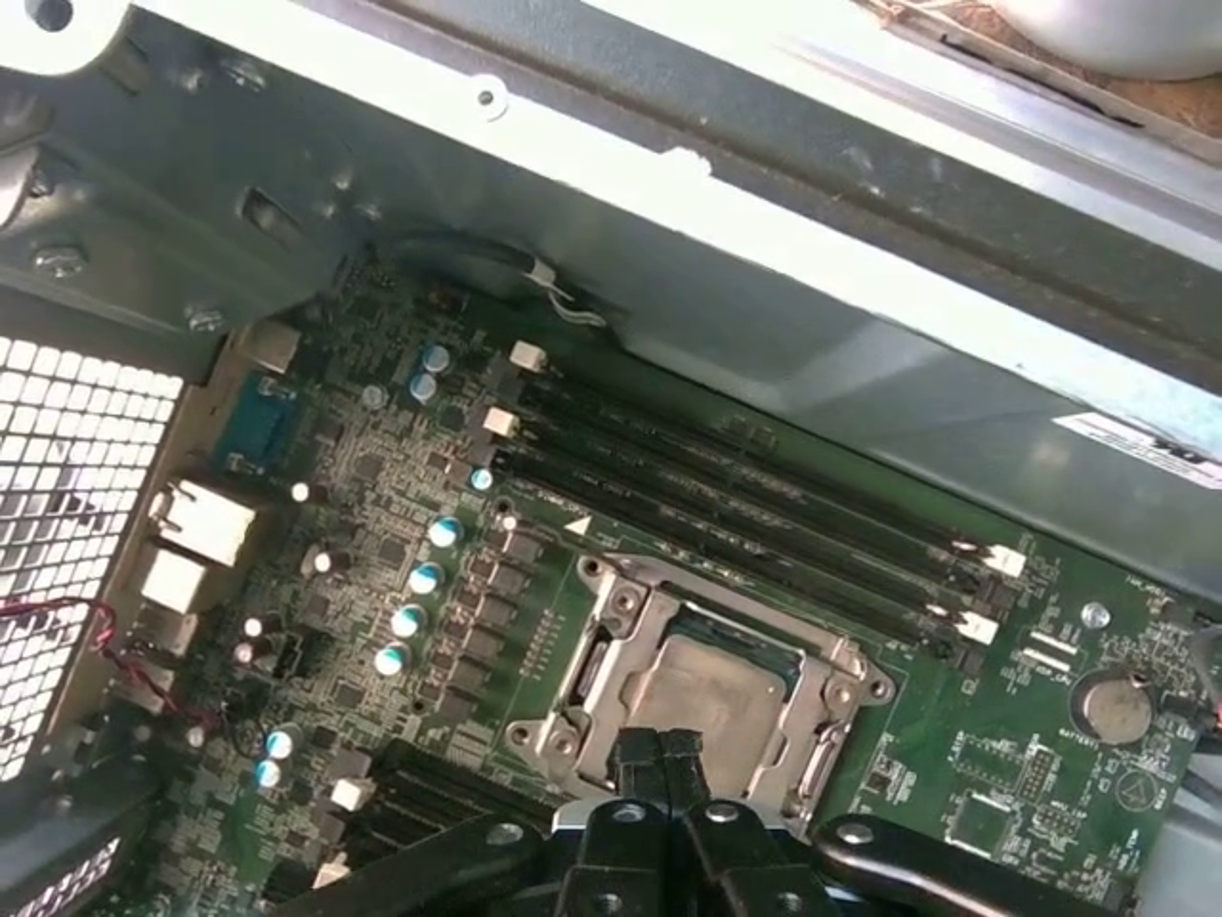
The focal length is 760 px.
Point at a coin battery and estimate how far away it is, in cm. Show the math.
Location: (1112, 705)
Endpoints: (1070, 706), (1156, 706)
Size in pixels = 1156 − 1070 = 86 px
True size ≈ 2.4 cm
Distance = focal length × true size ÷ size in pixels = 760 × 2.4 ÷ 86 = 21.2 cm
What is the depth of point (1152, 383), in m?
0.081
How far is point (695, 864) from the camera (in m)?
0.104
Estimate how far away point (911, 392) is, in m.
0.146
